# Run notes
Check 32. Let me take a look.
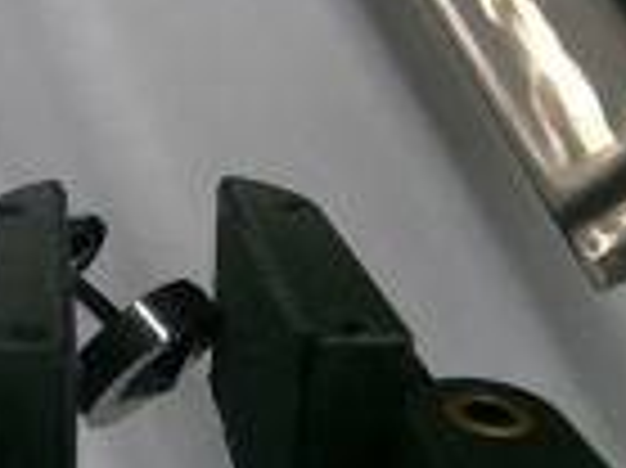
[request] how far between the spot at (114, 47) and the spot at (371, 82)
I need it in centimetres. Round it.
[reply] Approx. 5 cm
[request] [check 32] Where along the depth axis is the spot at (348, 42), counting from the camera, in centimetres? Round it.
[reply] Approx. 18 cm
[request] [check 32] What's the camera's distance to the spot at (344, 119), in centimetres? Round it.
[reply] Approx. 18 cm
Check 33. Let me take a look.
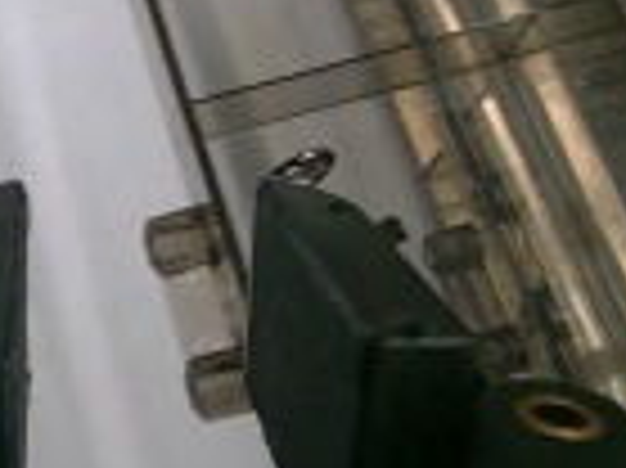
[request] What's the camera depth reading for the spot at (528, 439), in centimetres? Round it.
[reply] Approx. 7 cm
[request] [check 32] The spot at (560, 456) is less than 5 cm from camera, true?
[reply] Nope
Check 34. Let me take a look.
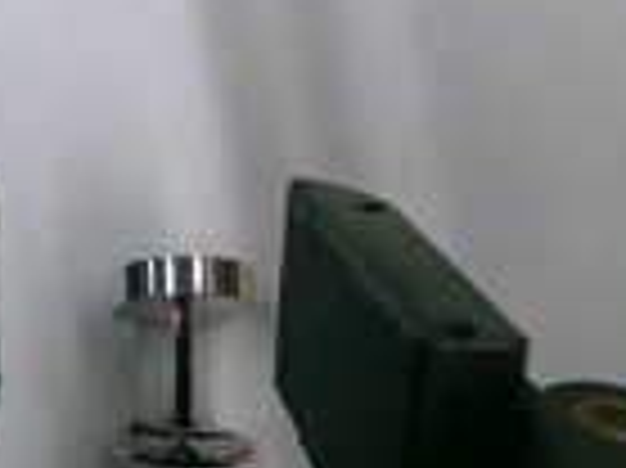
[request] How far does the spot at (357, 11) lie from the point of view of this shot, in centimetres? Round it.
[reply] Approx. 15 cm
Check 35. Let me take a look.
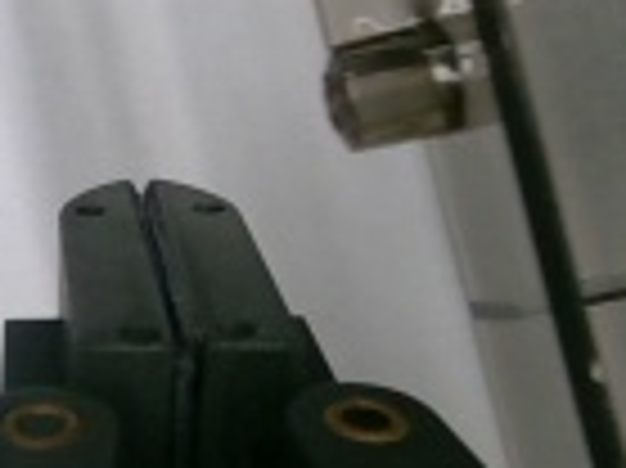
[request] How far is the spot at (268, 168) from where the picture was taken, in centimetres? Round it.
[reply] Approx. 18 cm
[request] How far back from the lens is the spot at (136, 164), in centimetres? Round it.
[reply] Approx. 18 cm
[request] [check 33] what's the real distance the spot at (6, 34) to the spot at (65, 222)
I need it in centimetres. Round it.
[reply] Approx. 6 cm
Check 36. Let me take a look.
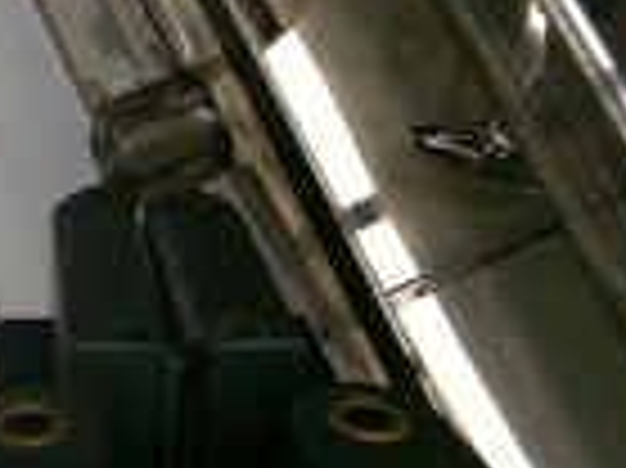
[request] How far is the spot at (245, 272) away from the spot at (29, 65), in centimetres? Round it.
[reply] Approx. 11 cm
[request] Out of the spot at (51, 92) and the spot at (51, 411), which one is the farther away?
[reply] The spot at (51, 92)
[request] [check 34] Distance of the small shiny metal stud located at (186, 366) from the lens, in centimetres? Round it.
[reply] Approx. 13 cm
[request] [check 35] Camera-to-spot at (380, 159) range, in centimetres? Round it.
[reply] Approx. 18 cm
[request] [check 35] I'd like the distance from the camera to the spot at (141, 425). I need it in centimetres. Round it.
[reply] Approx. 8 cm
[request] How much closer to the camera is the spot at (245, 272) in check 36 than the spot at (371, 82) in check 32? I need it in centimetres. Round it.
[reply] 9 cm
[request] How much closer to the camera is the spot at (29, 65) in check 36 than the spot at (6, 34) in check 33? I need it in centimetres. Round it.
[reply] 8 cm
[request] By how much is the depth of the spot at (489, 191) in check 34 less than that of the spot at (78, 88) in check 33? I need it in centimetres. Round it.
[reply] 12 cm
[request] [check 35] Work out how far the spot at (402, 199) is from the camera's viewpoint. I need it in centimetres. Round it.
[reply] Approx. 18 cm
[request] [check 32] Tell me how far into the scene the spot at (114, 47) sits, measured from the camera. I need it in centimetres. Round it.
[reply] Approx. 17 cm
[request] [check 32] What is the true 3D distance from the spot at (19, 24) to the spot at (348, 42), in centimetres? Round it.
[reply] Approx. 6 cm
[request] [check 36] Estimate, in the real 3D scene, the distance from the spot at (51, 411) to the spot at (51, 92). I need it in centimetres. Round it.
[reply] Approx. 12 cm
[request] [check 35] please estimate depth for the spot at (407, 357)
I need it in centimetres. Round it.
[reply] Approx. 18 cm
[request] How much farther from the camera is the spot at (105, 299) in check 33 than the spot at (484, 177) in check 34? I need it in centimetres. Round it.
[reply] 10 cm
